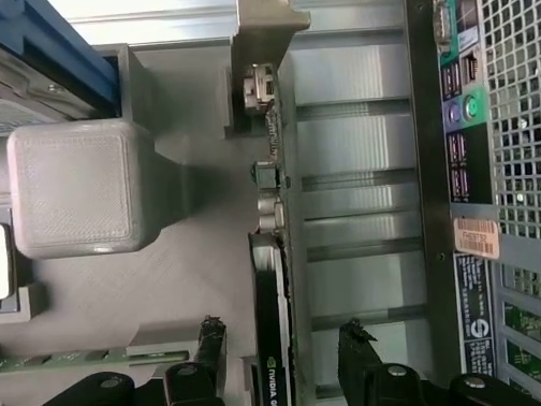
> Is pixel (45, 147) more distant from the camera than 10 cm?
No.
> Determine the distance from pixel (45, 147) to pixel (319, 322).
Roughly 18.9 cm.
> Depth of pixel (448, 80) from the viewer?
Roughly 21.6 cm.
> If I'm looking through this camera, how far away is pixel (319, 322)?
Roughly 24.1 cm.
